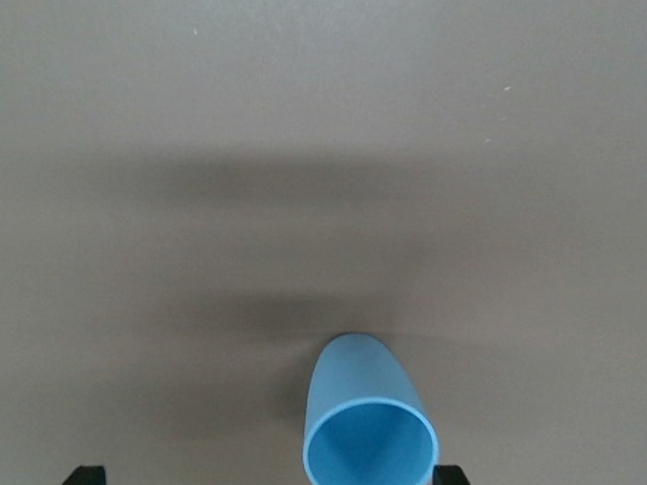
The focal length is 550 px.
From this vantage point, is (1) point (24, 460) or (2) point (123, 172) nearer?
(2) point (123, 172)

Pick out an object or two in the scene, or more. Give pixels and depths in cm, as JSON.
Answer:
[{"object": "blue cup", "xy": [369, 425], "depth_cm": 39.1}]

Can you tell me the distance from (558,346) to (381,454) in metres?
0.156

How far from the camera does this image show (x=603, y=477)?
456 millimetres

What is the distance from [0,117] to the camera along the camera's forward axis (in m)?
0.334

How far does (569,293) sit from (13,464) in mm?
445

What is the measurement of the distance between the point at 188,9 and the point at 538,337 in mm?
325

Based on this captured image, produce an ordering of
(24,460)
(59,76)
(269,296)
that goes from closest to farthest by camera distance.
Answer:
(59,76)
(269,296)
(24,460)

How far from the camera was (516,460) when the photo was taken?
0.445m

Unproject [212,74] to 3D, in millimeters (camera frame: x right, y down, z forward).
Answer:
(-67, -101, 334)

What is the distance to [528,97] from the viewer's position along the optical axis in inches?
13.80

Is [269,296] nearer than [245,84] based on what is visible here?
No

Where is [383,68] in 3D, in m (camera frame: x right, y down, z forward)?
(0.036, -0.105, 0.340)

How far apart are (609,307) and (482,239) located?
11.3 centimetres

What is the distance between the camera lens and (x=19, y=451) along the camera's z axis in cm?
41.5

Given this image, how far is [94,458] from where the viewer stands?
1.382 ft

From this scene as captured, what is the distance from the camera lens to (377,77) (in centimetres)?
34.1

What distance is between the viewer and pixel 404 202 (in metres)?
0.368
